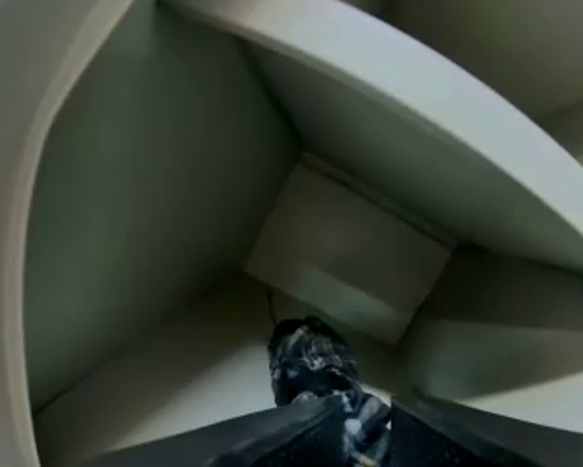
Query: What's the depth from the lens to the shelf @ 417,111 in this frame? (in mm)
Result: Around 73 mm
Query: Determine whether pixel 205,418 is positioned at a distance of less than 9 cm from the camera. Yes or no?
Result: No
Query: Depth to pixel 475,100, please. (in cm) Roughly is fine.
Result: Around 7 cm
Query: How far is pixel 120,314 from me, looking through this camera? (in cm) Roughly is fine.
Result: Around 18 cm
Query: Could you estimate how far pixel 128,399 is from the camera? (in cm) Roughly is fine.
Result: Around 15 cm
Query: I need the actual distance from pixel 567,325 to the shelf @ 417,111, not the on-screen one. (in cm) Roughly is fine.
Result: Around 21 cm
